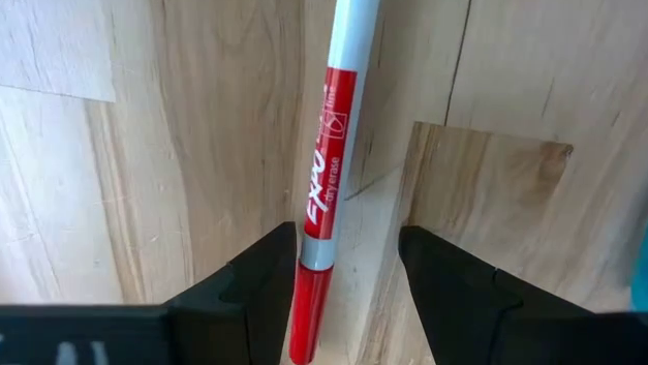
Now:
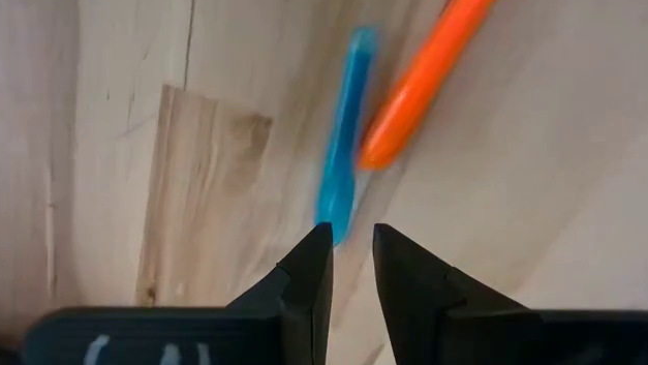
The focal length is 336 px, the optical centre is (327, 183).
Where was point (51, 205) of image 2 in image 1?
hidden
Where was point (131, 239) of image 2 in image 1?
[354, 317]
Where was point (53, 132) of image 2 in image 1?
[265, 206]
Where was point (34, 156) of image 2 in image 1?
[243, 236]
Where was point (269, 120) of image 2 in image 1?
[568, 147]
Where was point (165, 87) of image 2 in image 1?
[418, 123]
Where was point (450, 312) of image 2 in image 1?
on the gripper
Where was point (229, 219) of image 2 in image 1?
hidden
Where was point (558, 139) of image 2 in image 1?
out of view
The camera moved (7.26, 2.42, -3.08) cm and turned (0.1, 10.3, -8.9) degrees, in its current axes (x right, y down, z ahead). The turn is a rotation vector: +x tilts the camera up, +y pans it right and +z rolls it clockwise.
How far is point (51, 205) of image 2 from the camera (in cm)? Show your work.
In image 1: hidden, so can't triangulate
Estimated depth ≈ 15.2 cm
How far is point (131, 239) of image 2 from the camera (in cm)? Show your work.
In image 1: (354, 317)
Lens distortion: small
With the camera's turn undone = (354, 317) rotated by (-0.1, -10.3, 8.9) degrees = (272, 317)
Parallax in x = 272 − 131 = 141 px
Pixels from centre = 272 − 327 = -55 px
Depth = (focal length × move right − pixels from centre × move ahead) / parallax = (336 × 7.26 − (-55) × (-3.08)) / 141 = (2439.36 − 169.4) / 141 = 2269.96 / 141 = 16.1 cm
